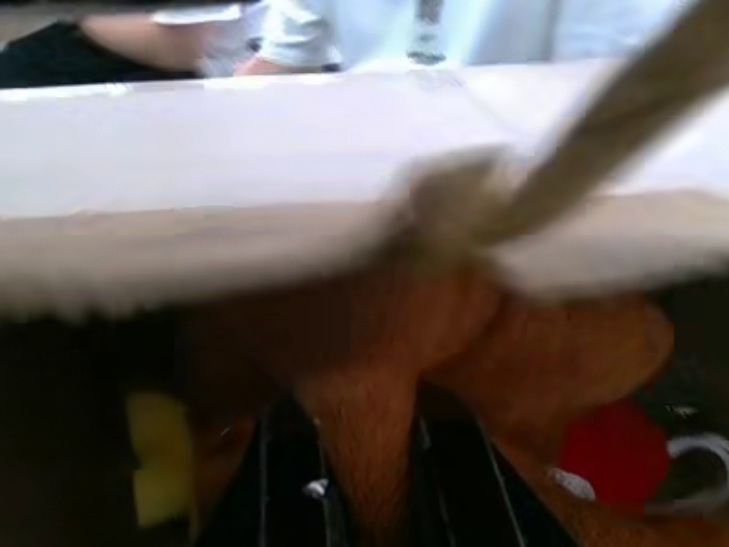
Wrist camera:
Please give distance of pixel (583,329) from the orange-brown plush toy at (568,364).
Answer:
0.5 cm
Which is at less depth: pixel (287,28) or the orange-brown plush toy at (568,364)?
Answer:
the orange-brown plush toy at (568,364)
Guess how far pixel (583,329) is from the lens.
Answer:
10.8 cm
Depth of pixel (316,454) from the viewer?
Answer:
7.5 cm
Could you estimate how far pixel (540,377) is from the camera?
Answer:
10.8 cm
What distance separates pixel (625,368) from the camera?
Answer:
11.1 cm
